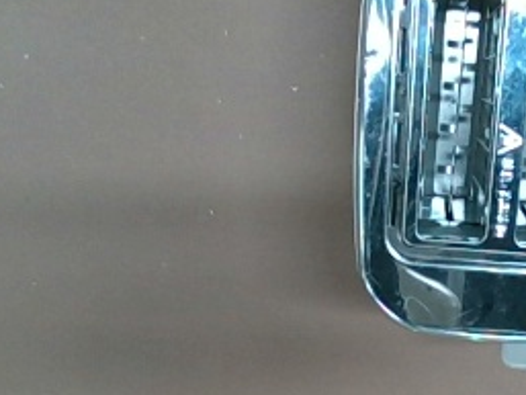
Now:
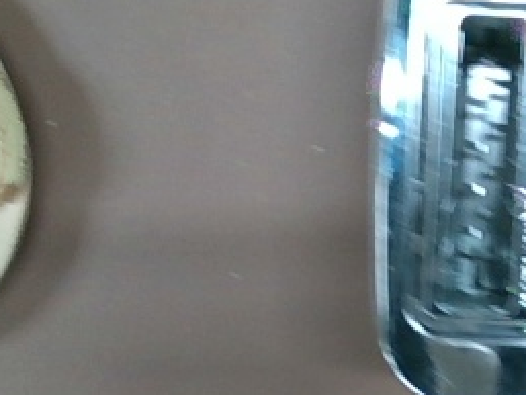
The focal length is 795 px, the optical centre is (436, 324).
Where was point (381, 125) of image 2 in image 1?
[363, 60]
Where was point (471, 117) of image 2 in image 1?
[446, 60]
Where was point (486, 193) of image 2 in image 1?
[459, 133]
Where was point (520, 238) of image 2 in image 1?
[493, 171]
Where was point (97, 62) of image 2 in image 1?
out of view
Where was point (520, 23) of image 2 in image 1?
out of view
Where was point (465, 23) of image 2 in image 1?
out of view
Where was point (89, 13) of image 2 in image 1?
out of view
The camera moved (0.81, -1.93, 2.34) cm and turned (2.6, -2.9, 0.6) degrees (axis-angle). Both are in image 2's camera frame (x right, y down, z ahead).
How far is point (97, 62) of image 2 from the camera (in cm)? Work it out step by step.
In image 1: out of view, so can't triangulate
Depth by eye ≈ 54.7 cm
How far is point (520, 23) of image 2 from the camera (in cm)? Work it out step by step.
In image 1: out of view, so can't triangulate
Depth by eye ≈ 36.1 cm
